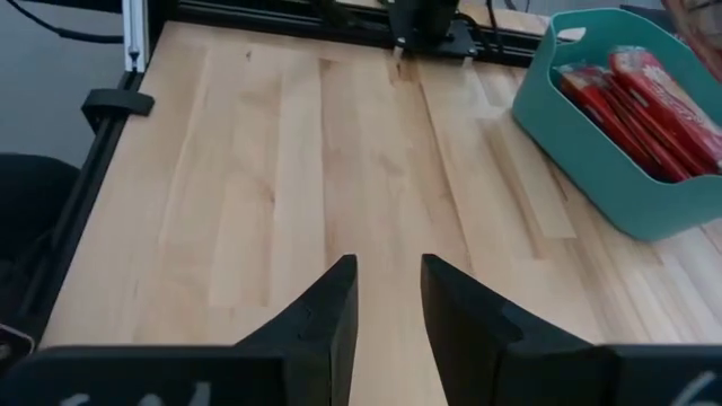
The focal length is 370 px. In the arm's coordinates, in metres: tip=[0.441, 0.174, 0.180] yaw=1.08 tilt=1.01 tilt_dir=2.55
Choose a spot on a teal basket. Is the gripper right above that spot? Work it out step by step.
Teal basket: pixel (650, 208)
Going straight down, the gripper lands at: (326, 388)
Error right in the picture ≈ 0.312 m
Error up in the picture ≈ 0.167 m
Picture right, in the arm's axes = (cos(yaw), sin(yaw)) = (cos(1.08), sin(1.08)) = (0.471, 0.882)
Picture up, in the arm's axes = (-sin(yaw), cos(yaw)) = (-0.882, 0.471)
Move = error right × picture right + error up × picture up = 0.312 × (0.471, 0.882) + 0.167 × (-0.882, 0.471) = (0.000, 0.354) m
Goal = tip + move = (0.441, 0.174) + (0.000, 0.354) = (0.441, 0.528) m
Length of the move = √(0.000² + 0.354²) = 0.354 m
Lined up (within 0.02 m)? 0.354 ≥ 0.02, so no
